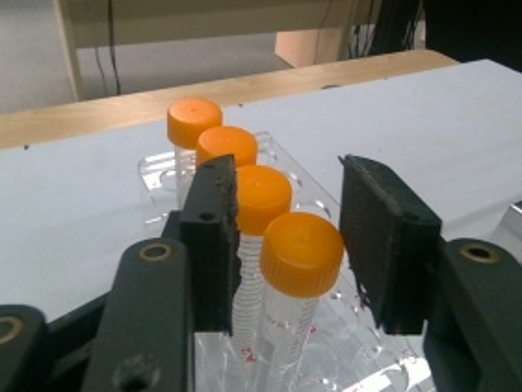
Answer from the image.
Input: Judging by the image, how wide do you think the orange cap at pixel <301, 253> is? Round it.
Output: Somewhere near 0.02 m.
